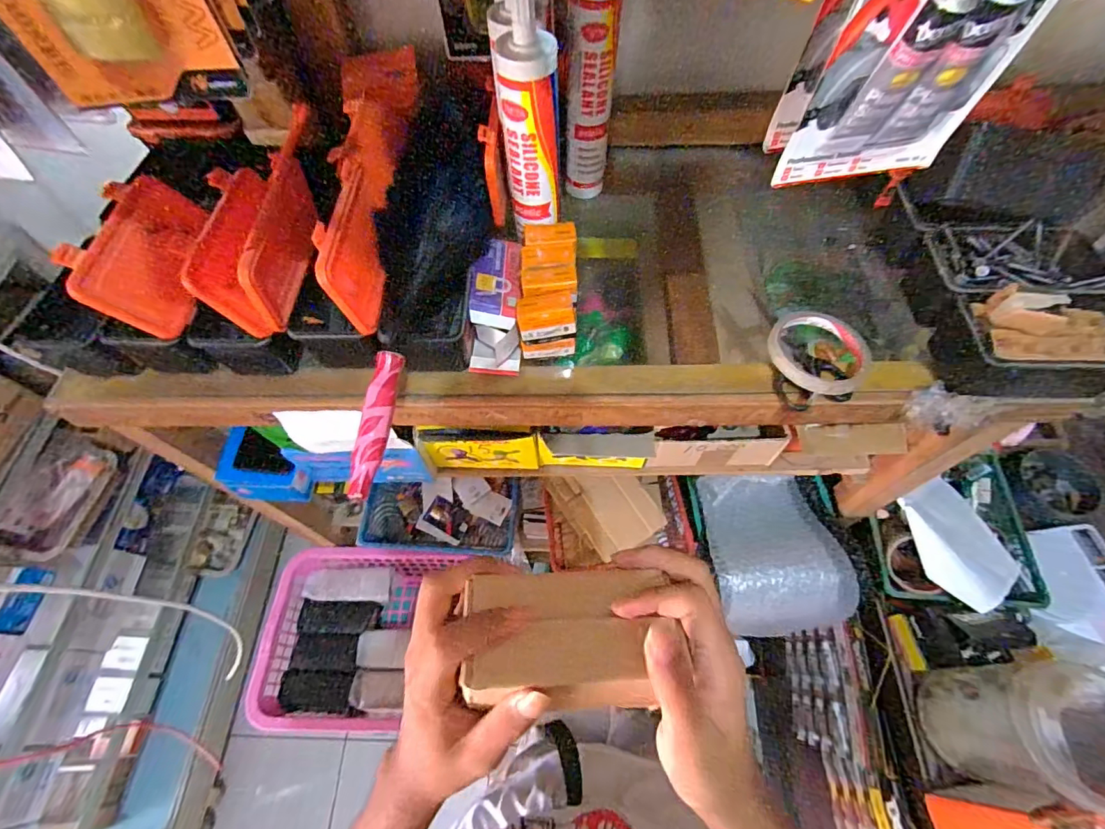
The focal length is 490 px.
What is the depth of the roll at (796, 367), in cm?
46.9
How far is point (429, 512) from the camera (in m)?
0.876
